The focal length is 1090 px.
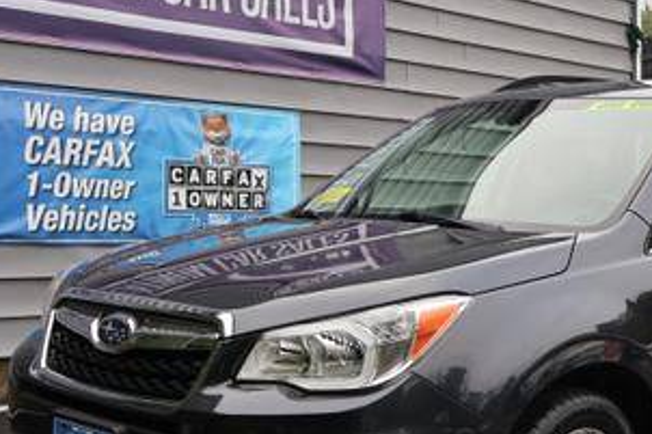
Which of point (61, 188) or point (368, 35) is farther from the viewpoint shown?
point (368, 35)

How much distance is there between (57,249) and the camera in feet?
21.1

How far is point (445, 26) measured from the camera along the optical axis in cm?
847

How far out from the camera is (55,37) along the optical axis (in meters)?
6.40

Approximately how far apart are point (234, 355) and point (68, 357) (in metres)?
0.71

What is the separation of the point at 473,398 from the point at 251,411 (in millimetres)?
547

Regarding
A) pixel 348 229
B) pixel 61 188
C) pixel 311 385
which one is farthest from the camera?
pixel 61 188

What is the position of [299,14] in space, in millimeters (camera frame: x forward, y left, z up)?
(7545, 175, 1370)

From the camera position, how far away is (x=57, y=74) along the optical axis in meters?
6.43

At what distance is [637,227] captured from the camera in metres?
3.25

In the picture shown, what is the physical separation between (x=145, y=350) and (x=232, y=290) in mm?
284

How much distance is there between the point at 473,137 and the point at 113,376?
1681 millimetres

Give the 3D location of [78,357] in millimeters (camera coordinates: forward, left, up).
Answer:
(3142, 693, -397)

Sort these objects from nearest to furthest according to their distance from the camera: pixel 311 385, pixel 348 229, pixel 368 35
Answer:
pixel 311 385, pixel 348 229, pixel 368 35

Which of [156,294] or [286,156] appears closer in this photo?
[156,294]

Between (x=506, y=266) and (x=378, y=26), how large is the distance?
5.29m

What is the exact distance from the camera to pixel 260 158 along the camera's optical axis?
7.35m

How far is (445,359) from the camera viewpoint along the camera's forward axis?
8.78 feet

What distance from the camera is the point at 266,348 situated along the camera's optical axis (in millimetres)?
2696

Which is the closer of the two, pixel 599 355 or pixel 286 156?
pixel 599 355

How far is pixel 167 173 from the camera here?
6864mm

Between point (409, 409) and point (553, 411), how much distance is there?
0.49 metres

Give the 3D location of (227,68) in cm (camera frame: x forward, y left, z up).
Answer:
(718, 62, 95)
